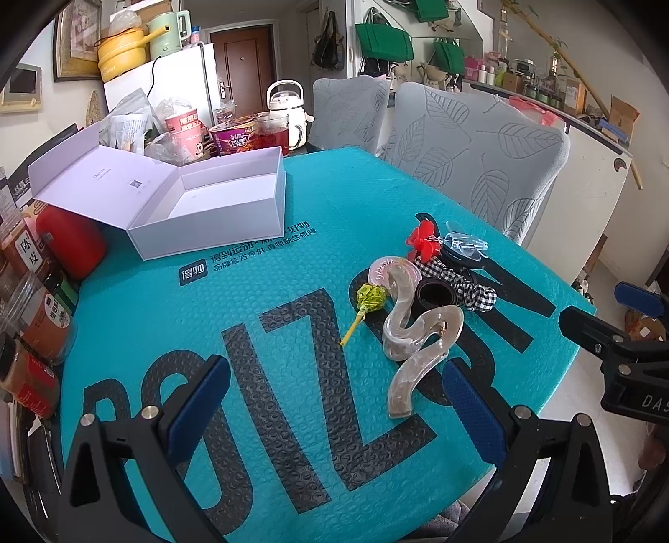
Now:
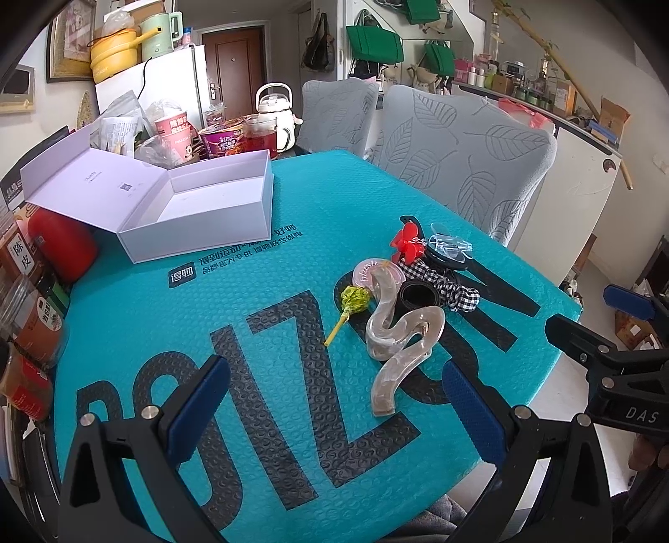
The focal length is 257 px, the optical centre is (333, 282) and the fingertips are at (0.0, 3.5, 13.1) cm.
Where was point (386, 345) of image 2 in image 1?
[403, 345]
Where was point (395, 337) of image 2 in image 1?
[413, 336]
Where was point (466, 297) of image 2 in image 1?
[483, 296]
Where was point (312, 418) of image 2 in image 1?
[326, 420]
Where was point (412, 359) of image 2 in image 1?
[429, 359]
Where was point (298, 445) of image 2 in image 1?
[311, 447]
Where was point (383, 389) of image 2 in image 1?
[400, 391]
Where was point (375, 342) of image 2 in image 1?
[392, 342]
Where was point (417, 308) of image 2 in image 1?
[435, 308]
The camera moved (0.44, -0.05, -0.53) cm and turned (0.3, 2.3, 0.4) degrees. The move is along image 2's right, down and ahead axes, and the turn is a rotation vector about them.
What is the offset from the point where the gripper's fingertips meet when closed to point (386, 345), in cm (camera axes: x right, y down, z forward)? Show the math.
Match in image 1: (403, 345)
Lens distortion: small
Corrected for the turn = (403, 345) rotated by (-0.3, -2.3, -0.4) degrees = (393, 345)
Shift in x = 393 − 386 = 7 px, too small to triangulate
Depth ≈ 18.1 cm
Right of the camera ≈ 3.9 cm
Down from the camera ≈ 4.6 cm
From the fingertips = (right, down, depth) − fingertips = (3.9, 4.6, 18.1) − (0.0, 3.5, 13.1) = (3.9, 1.1, 5.0) cm
Between the fingers? no
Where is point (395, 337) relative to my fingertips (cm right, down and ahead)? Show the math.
Match in image 1: (413, 336)
Lens distortion: small
Corrected for the turn = (413, 336) rotated by (-0.3, -2.3, -0.4) degrees = (402, 336)
Shift in x = 402 − 395 = 7 px, too small to triangulate
Depth ≈ 18.3 cm
Right of the camera ≈ 4.6 cm
Down from the camera ≈ 4.0 cm
From the fingertips = (right, down, depth) − fingertips = (4.6, 4.0, 18.3) − (0.0, 3.5, 13.1) = (4.6, 0.5, 5.2) cm
Between the fingers? no
